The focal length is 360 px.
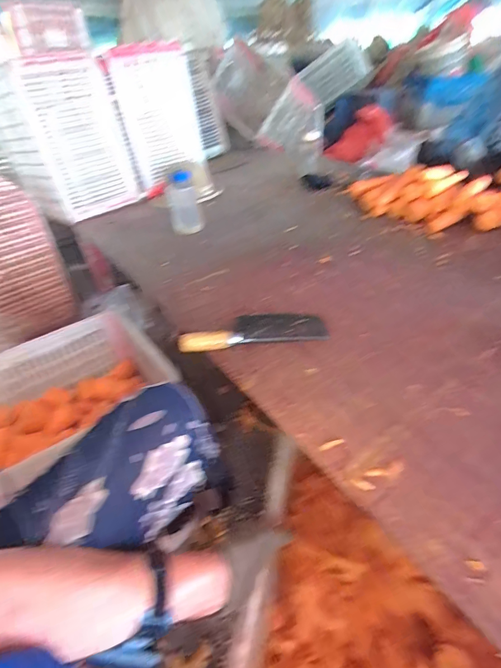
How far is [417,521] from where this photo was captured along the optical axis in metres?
0.398

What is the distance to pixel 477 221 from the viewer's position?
939 millimetres

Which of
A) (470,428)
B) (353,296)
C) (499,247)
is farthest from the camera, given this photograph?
(499,247)

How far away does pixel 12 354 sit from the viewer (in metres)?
0.815

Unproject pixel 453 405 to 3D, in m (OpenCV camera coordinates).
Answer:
(0.289, 0.102, 0.517)

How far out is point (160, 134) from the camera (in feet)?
5.159

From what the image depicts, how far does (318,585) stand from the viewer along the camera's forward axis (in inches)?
20.63

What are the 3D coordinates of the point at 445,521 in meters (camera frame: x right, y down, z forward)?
(0.214, 0.206, 0.398)

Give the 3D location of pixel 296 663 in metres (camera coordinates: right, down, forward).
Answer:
(0.059, 0.423, 0.466)

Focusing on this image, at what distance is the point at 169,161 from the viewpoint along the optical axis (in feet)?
5.474

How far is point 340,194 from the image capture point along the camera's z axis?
4.092 ft

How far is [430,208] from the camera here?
1011 millimetres

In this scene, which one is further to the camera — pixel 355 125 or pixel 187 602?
pixel 355 125

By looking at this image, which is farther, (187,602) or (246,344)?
(246,344)

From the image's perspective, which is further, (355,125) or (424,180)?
(355,125)

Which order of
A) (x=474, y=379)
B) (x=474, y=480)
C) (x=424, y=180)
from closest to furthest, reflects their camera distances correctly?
(x=474, y=480), (x=474, y=379), (x=424, y=180)

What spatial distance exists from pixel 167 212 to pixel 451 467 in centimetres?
117.7

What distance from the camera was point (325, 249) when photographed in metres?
0.925

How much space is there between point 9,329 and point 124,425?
102.3 cm

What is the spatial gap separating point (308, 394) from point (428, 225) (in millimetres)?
715

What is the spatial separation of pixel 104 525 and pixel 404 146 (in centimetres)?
229.1

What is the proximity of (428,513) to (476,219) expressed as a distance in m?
0.831

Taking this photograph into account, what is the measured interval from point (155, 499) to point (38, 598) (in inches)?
5.16
